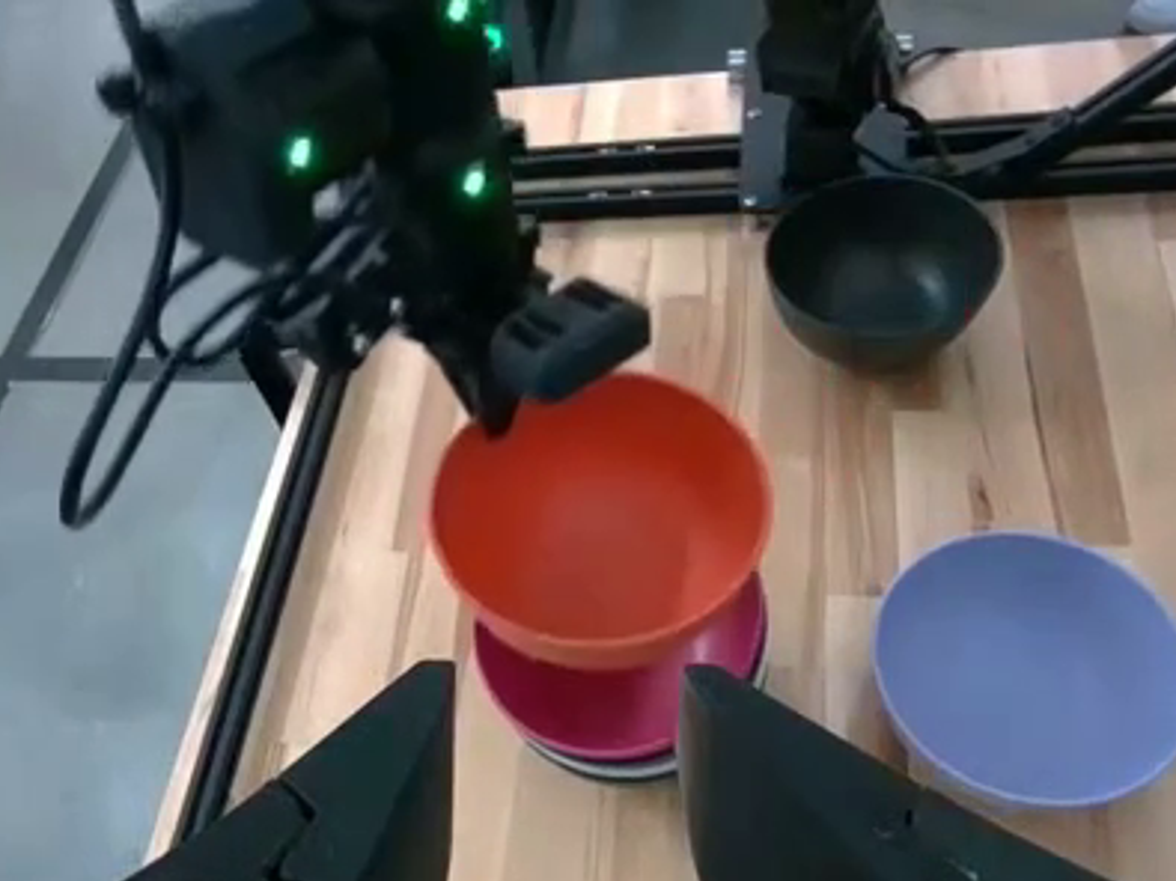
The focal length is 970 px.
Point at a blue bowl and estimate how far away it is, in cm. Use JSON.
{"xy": [1034, 668], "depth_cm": 53.0}
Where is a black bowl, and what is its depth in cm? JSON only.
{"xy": [882, 248], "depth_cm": 69.4}
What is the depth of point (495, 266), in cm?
37.3
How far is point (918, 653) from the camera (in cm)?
53.1
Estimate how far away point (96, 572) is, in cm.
190.0
